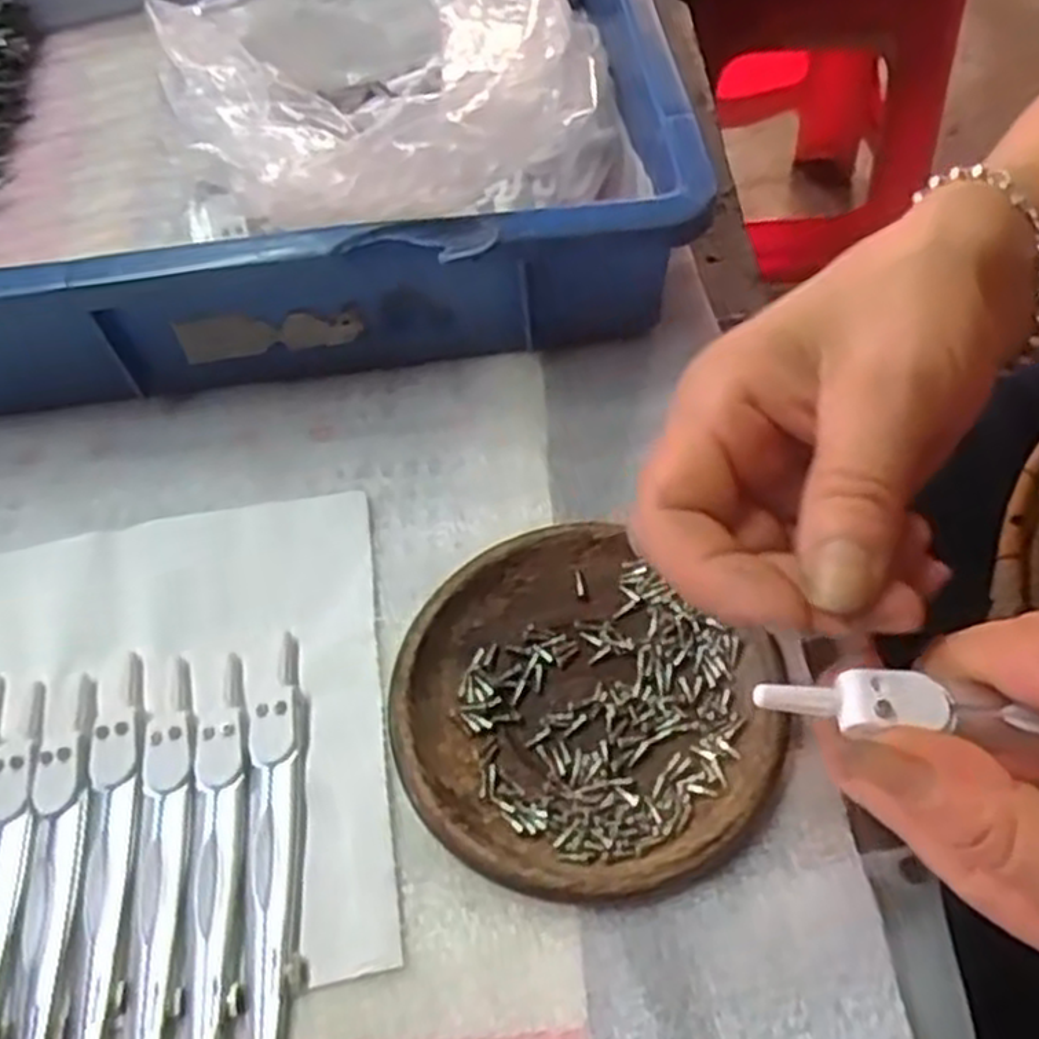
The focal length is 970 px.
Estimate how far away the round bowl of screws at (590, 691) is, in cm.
29.2
